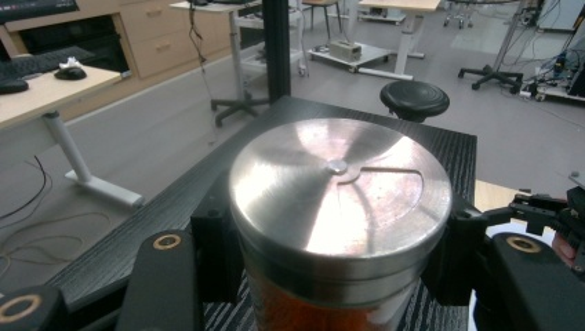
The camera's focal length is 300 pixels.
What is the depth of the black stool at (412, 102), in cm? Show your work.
Actual span ≈ 29.5 cm
Edge pixels: (382, 102), (449, 102)
Span in the image = 449 - 382 = 67 px
Distance from the camera = focal length * actual span / span in the image = 300 * 29.5 / 67 = 132.1 cm
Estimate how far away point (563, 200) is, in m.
0.38
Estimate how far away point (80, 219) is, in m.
1.38
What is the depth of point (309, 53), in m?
3.04
